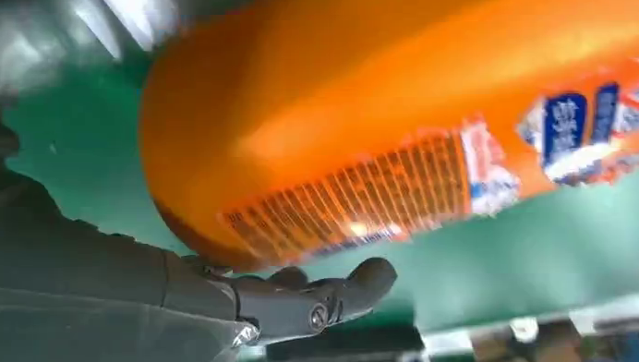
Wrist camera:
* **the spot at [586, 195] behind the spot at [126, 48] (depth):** 16 cm
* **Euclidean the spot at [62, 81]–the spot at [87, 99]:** 1 cm
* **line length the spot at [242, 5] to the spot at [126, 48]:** 4 cm
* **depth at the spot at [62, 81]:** 14 cm
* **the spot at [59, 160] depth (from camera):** 19 cm
